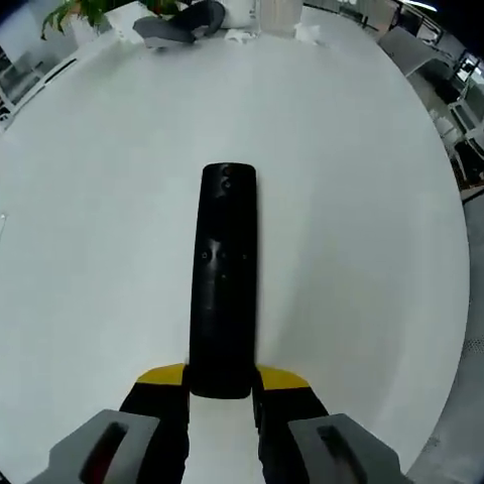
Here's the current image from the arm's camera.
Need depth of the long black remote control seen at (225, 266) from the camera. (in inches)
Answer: around 4.5 in
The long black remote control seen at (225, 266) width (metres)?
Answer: around 0.035 m
